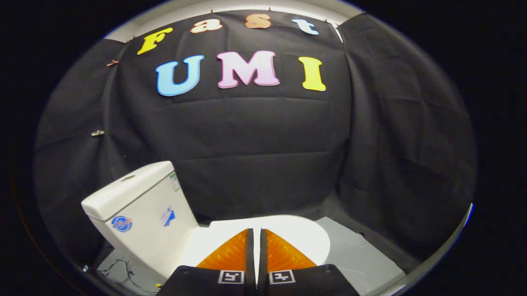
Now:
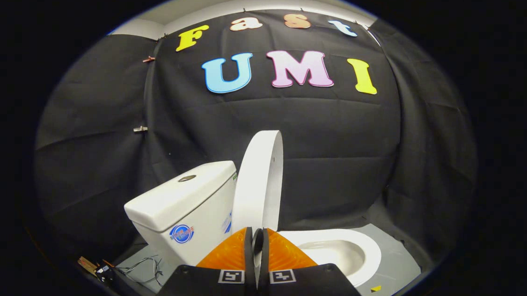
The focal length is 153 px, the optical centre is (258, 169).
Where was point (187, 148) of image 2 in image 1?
[139, 151]
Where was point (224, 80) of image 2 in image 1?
[174, 83]
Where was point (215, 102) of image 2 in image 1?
[164, 105]
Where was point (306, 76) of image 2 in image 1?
[252, 76]
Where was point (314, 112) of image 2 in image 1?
[257, 111]
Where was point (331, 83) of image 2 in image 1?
[276, 82]
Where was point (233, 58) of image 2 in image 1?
[185, 61]
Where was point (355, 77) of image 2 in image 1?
[304, 75]
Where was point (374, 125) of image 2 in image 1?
[321, 121]
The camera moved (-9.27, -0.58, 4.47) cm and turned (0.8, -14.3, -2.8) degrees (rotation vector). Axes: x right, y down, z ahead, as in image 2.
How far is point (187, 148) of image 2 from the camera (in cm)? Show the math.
In image 1: (139, 151)
Lens distortion: too large to triangulate
Depth ≈ 85.7 cm
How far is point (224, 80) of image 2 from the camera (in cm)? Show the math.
In image 1: (174, 83)
Lens distortion: too large to triangulate
Depth ≈ 74.0 cm
